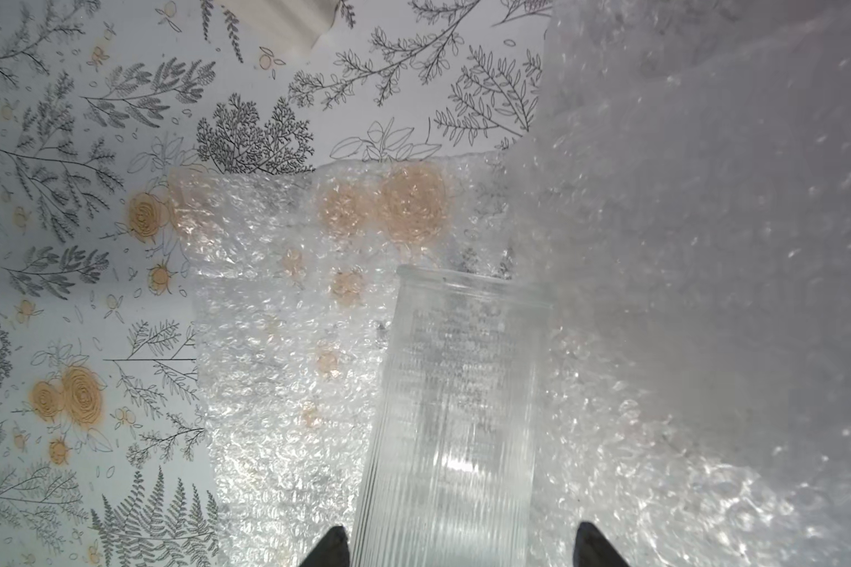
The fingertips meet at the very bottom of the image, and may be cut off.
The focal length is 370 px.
fingers to the wrap at (753, 258) forward along the gripper's axis ... 9 cm
TCP to the vase at (448, 448) along tool axis ... 9 cm
gripper line-up move for the wrap at (753, 258) ... 13 cm to the right and 4 cm up
